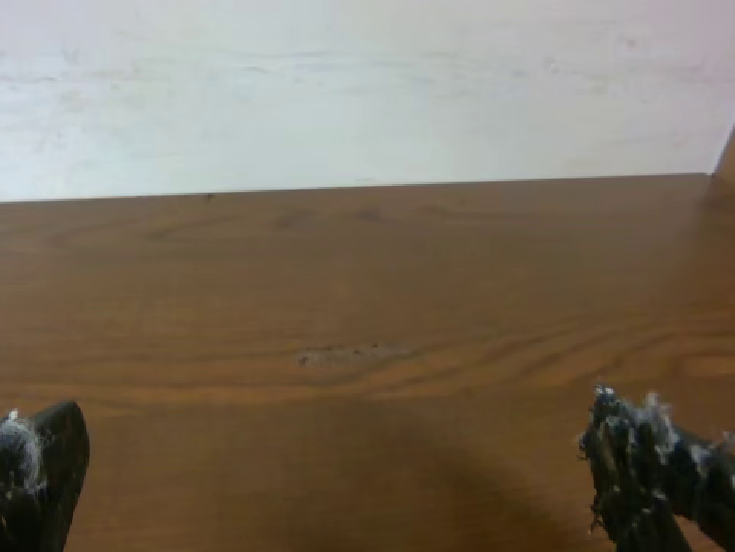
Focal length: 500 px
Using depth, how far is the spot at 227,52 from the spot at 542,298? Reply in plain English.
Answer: Somewhere around 404 mm.
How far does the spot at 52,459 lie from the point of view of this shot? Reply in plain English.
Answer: Maybe 78 mm.
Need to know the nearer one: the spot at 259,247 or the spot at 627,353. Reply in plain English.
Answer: Going with the spot at 627,353.
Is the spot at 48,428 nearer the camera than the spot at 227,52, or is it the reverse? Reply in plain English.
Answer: The spot at 48,428 is nearer.
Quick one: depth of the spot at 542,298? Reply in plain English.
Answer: The camera is 435 mm from the spot at 542,298.
